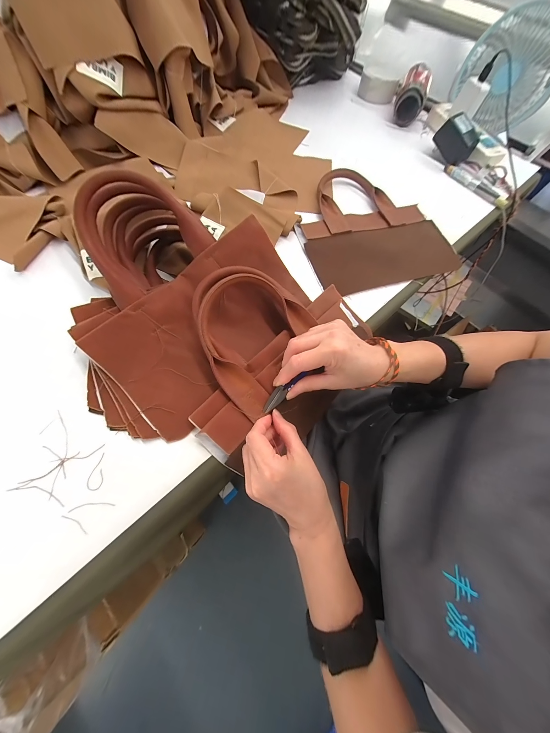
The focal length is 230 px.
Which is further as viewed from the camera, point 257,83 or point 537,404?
point 257,83

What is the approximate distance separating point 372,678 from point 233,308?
0.377 meters

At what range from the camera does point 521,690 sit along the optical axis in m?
0.115

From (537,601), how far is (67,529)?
35.7 centimetres

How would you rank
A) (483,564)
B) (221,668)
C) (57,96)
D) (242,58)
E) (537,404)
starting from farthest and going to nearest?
(221,668) → (242,58) → (57,96) → (537,404) → (483,564)

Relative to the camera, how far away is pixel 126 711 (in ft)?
2.879

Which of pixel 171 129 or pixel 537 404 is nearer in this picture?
pixel 537 404

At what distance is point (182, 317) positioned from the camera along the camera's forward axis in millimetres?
292

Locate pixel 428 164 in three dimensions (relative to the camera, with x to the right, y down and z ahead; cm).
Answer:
(33.8, -44.6, 51.3)

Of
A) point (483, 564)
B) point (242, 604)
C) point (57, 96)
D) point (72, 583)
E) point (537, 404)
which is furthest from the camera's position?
point (242, 604)

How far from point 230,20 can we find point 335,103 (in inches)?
10.48

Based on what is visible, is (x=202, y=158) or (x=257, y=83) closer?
(x=202, y=158)

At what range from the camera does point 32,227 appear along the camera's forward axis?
35.0 centimetres

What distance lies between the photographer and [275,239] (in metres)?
0.394

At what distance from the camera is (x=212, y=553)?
1.106 m

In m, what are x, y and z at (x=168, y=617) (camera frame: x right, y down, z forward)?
(-0.404, 0.949, 0.881)

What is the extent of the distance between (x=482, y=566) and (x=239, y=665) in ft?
4.086

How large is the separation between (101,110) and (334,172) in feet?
1.298

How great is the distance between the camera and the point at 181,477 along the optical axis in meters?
0.249

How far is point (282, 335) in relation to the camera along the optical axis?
0.293 m

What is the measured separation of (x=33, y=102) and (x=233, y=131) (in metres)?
0.322

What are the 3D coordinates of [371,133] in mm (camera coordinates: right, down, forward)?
(235, -568, 568)

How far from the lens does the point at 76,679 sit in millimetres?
273
